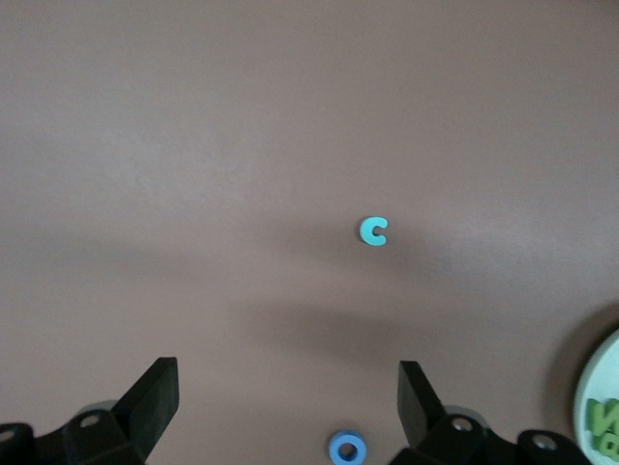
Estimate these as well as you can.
### I want to know how far point (361, 248) is from the camera. Use millimetres. No need to be exact.
331 millimetres

### Checking: how far is point (568, 74) from my camera right now (millimetres)? No need to be exact.
331 millimetres

### Distance of point (265, 247) from the lens (millimetres)? No need to be exact.
326 millimetres

### Estimate, in the real 3D scene, the distance from point (365, 117) to point (265, 247). Use millimetres. No need to be exact.
141 millimetres

### Camera-to-point (266, 233) range (millimetres)? No need to be exact.
325 millimetres

### So how far away from us is point (365, 117) in this picture (millimetres)? No need to be exact.
322 millimetres

